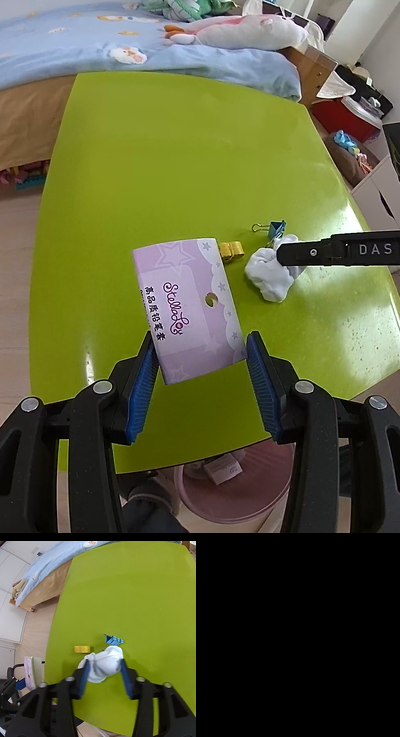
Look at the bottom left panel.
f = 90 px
### Tell me the distance between the camera and the crumpled white tissue seen at x=104, y=661.
[A] 114mm
[B] 332mm
[C] 195mm
[D] 67mm
A

### Could you work out the distance between the blue binder clip seen at x=113, y=640 and the package seen at x=29, y=669?
[A] 296mm
[B] 591mm
[C] 74mm
[D] 148mm
D

### does the point at x=179, y=668 sit closer to the lens than the point at x=61, y=642 does
[A] Yes
[B] No
A

### From the camera, how far is the blue binder clip seen at x=113, y=640?
[A] 73mm
[B] 22mm
[C] 40mm
[D] 131mm
D

### Estimate the distance from the camera to the point at x=28, y=620.
[A] 1380mm
[B] 4043mm
[C] 2362mm
[D] 807mm
A

### Between the point at x=76, y=625 and the package seen at x=29, y=669, which is nearer the lens?
[A] the point at x=76, y=625
[B] the package seen at x=29, y=669
B

### How far back from the lens is the point at x=142, y=647?
[A] 129mm
[B] 36mm
[C] 68mm
A

